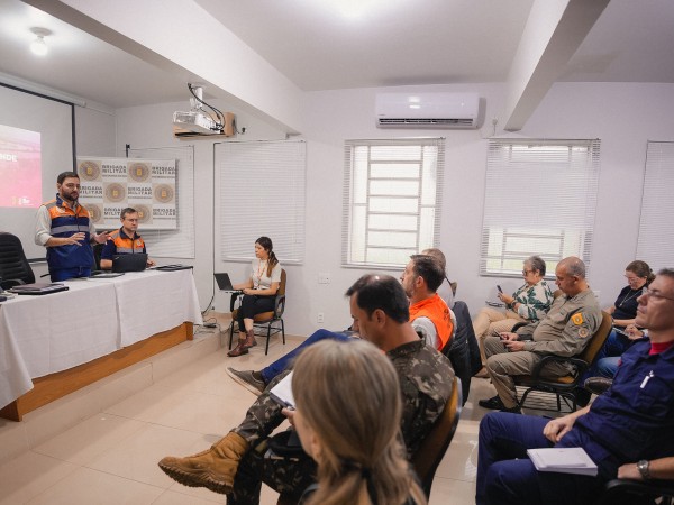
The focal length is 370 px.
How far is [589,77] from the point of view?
3529 millimetres

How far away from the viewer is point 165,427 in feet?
8.37

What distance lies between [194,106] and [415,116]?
2173mm

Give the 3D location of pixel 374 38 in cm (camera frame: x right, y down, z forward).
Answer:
(31, -175, 297)

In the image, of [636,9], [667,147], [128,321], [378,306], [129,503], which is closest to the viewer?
[378,306]

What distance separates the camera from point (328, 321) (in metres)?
4.47

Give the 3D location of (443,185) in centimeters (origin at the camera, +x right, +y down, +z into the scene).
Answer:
(118, -74, 404)

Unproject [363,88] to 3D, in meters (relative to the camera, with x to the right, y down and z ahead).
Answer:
(0.30, -1.87, 4.14)

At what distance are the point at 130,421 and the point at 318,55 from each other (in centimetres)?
333

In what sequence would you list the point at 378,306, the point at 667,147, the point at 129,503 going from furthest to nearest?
the point at 667,147 → the point at 129,503 → the point at 378,306

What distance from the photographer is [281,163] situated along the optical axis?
448 centimetres

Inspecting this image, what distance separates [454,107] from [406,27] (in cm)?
118

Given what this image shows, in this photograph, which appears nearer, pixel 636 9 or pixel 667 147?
pixel 636 9

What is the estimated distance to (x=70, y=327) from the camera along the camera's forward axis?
2530 mm

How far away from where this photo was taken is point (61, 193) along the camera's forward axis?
10.4 ft

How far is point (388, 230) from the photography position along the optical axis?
14.0 feet

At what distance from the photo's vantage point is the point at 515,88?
10.0 feet

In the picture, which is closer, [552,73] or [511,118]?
[552,73]

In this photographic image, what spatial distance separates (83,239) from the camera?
324 centimetres

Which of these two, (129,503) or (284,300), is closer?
(129,503)

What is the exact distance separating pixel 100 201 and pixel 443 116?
440cm

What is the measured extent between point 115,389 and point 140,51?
2429 millimetres

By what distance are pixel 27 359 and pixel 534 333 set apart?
3364mm
